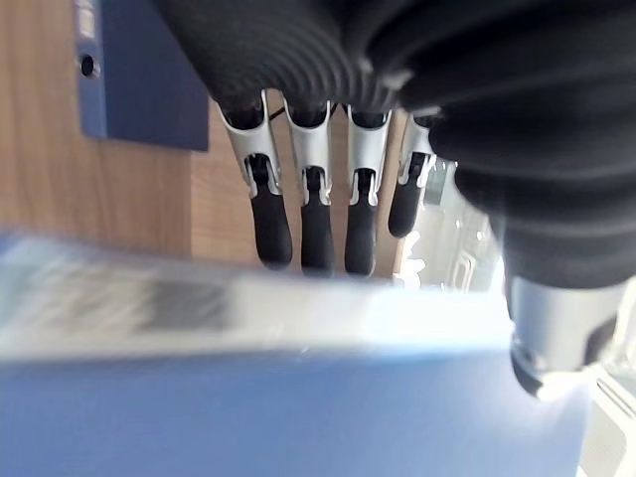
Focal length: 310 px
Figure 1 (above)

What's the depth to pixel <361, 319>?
It's 12.8 cm away.

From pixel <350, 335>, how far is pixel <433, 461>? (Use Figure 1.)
It comes to 7.6 cm.

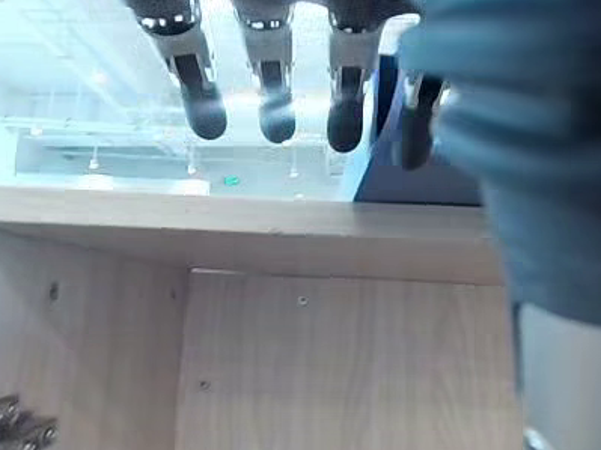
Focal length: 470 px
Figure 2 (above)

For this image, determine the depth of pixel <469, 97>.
I'd say 6.2 cm.

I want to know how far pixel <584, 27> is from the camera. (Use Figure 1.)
Looks like 4.1 cm.

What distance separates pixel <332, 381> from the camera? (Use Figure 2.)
It's 47.3 cm away.

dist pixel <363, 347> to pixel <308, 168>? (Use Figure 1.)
They're about 8.6 cm apart.

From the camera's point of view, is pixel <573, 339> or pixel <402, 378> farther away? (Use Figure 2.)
pixel <402, 378>

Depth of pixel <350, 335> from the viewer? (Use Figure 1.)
Depth: 12.6 cm.

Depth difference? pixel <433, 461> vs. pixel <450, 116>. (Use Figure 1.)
About 8.1 cm.

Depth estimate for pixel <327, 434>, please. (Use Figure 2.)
Approximately 46.4 cm.

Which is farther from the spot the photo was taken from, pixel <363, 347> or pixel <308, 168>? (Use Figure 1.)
Pixel <308, 168>.

